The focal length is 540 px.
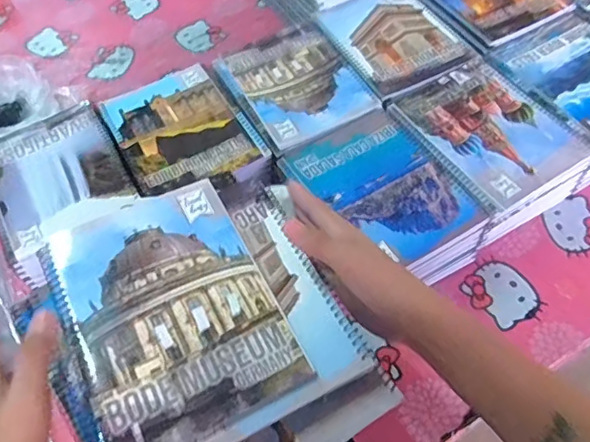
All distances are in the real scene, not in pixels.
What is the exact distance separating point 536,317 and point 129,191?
49.5 cm

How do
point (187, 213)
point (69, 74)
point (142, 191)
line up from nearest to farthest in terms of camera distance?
point (187, 213), point (142, 191), point (69, 74)

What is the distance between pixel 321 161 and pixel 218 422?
1.176 ft

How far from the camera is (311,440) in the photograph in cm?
38.7

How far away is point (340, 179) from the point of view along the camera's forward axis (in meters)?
0.632

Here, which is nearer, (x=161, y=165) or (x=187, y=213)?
(x=187, y=213)

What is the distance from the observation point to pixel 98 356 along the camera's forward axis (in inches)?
15.31

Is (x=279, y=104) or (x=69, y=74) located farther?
(x=69, y=74)

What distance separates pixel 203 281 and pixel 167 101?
379 mm

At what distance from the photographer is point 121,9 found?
1001mm

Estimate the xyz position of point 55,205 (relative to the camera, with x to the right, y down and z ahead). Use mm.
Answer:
(-280, -19, 633)

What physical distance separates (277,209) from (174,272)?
0.102 m

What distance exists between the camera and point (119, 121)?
0.701 metres

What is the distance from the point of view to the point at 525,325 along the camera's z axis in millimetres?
621

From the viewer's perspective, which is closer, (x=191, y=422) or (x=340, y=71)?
(x=191, y=422)

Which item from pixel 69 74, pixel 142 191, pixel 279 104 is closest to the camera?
pixel 142 191

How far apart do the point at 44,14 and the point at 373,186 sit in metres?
0.767

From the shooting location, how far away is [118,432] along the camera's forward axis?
0.361 metres

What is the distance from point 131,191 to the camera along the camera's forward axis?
63.8cm

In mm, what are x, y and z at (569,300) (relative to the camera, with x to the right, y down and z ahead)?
(322, 93, 633)

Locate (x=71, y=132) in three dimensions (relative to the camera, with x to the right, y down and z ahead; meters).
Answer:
(-0.288, -0.114, 0.698)

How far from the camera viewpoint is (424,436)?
56.2cm

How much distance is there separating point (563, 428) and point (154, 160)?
0.509 meters
